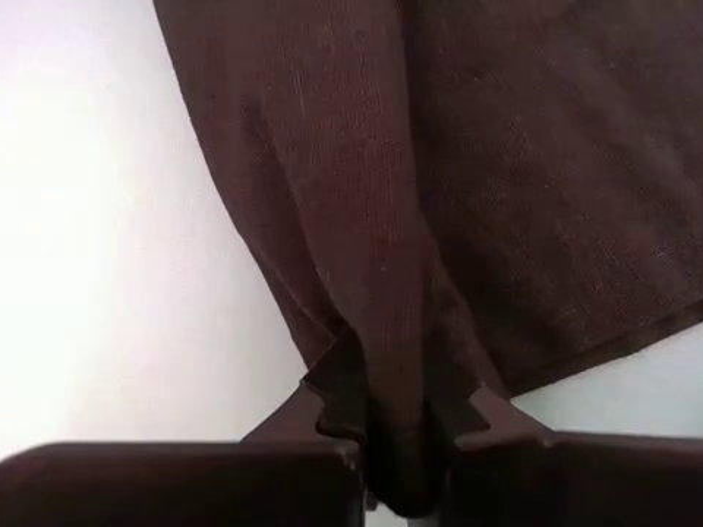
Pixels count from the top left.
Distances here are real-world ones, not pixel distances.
The distance separating the spot at (243, 210) and the spot at (73, 324) is roughly 6 centimetres.
From the viewpoint of this photo, the spot at (661, 334) is 11 centimetres away.
For the spot at (9, 54) versus the spot at (344, 390), the deeper object is the spot at (9, 54).
The spot at (170, 147) appears at a camera distance of 13 centimetres.
The spot at (626, 230) has a depth from the camera of 12 centimetres.
The Euclidean distance from the spot at (626, 230) to the spot at (344, 390) measures 8 centimetres.
Along the camera's viewing axis, the spot at (243, 210) is 12 centimetres out.
